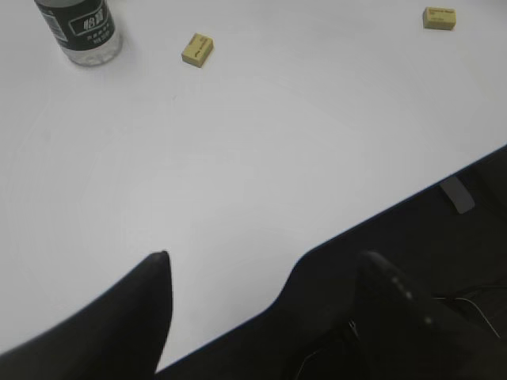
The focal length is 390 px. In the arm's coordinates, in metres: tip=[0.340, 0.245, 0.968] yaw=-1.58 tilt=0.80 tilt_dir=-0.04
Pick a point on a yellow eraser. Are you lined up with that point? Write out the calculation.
Yellow eraser: pixel (200, 47)
Spot straight below the gripper: (248, 329)
Error right in the image ≈ -0.054 m
Error up in the image ≈ 0.271 m
Image right, in the arm's axes = (cos(yaw), sin(yaw)) = (cos(-1.58), sin(-1.58)) = (-0.009, -1.000)
Image up, in the arm's axes = (-sin(yaw), cos(yaw)) = (1.000, -0.009)
Move = error right × image right + error up × image up = -0.054 × (-0.009, -1.000) + 0.271 × (1.000, -0.009) = (0.271, 0.052) m
New position = tip + move = (0.340, 0.245) + (0.271, 0.052) = (0.611, 0.297) m
Length of the move = √(0.271² + 0.052²) = 0.276 m
Lined up (within 0.02 m)? 0.276 ≥ 0.02, so no
